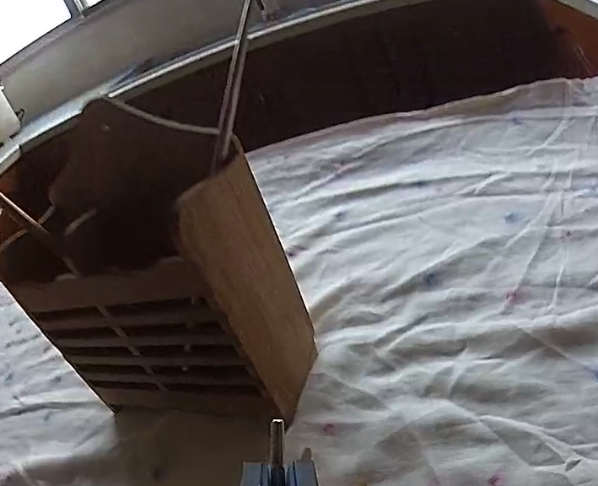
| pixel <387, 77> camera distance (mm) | 1188 |
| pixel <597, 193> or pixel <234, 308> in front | pixel <234, 308> |
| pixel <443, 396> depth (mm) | 251 |
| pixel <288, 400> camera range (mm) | 272 |
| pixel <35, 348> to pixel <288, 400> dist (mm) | 295 |
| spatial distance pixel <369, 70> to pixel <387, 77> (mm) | 44 |
